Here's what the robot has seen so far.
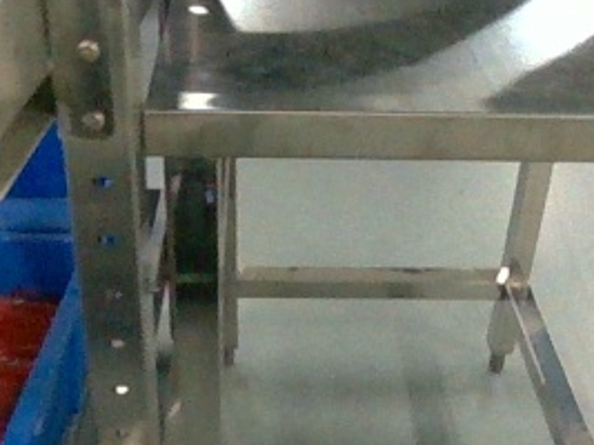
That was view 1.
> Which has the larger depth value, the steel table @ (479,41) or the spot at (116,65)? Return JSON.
{"estimate": "steel table @ (479,41)"}
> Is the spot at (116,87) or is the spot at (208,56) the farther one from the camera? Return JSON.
{"estimate": "spot at (208,56)"}
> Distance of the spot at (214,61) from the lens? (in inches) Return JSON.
{"estimate_in": 27.8}
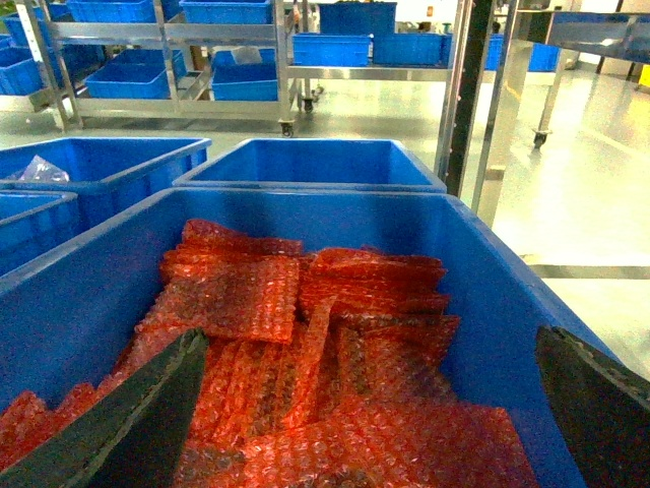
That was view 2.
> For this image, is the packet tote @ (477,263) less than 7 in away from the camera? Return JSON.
{"estimate": false}
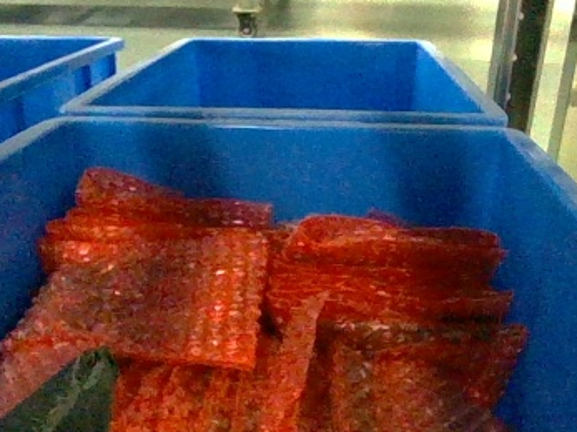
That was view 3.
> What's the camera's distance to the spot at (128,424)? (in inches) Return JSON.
{"estimate_in": 11.4}
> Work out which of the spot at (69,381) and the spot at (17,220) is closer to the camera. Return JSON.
{"estimate": "spot at (69,381)"}
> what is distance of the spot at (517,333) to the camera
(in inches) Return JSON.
{"estimate_in": 14.9}
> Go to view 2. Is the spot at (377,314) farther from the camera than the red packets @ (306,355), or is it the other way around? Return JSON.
{"estimate": "spot at (377,314)"}
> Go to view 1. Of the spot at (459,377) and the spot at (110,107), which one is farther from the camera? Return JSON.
{"estimate": "spot at (459,377)"}
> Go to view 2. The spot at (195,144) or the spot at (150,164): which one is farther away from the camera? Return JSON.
{"estimate": "spot at (195,144)"}
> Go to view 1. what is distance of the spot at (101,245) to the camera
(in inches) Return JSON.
{"estimate_in": 25.1}
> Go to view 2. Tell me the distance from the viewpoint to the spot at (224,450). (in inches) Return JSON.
{"estimate_in": 9.1}
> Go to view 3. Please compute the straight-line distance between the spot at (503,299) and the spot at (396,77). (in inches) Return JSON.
{"estimate_in": 23.0}
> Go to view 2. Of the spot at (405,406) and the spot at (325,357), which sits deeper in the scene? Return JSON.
{"estimate": "spot at (325,357)"}
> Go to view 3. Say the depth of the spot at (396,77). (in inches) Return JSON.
{"estimate_in": 36.6}
